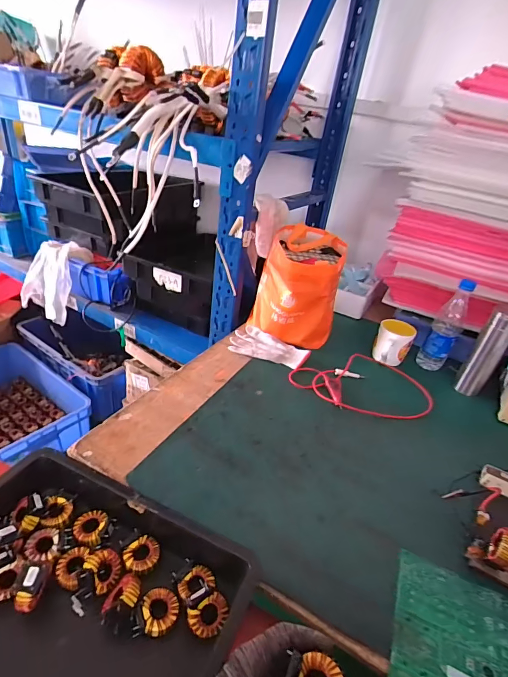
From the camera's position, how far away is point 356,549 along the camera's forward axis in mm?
512

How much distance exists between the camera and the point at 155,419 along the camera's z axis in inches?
26.12

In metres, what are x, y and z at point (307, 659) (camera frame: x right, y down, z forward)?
(0.046, 0.278, 0.307)

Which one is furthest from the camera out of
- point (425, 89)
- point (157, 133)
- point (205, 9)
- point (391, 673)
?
point (205, 9)

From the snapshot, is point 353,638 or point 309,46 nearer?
point 353,638

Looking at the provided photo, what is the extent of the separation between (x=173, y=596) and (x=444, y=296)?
0.881 metres

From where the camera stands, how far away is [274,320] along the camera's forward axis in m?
0.926

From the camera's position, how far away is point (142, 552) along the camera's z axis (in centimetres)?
47.8

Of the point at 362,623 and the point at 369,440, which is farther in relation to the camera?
the point at 369,440

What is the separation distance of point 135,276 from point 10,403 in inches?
34.59

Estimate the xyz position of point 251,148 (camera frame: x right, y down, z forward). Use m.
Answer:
(-0.007, -0.401, 0.832)

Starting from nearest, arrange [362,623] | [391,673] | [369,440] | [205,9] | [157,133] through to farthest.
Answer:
[391,673] → [362,623] → [369,440] → [157,133] → [205,9]

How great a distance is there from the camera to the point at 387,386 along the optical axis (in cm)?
94.2

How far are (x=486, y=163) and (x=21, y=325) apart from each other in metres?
1.796

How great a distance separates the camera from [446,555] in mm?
515

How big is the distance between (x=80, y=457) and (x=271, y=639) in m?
0.400

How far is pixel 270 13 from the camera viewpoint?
2.359 feet

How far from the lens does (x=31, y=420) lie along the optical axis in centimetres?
148.2

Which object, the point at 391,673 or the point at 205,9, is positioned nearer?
the point at 391,673

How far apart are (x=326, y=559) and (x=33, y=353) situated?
161.1cm

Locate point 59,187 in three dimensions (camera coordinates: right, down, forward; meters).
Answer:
(-0.627, -0.479, 1.228)

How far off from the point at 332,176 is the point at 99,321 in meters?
0.930

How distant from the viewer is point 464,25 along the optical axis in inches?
44.39
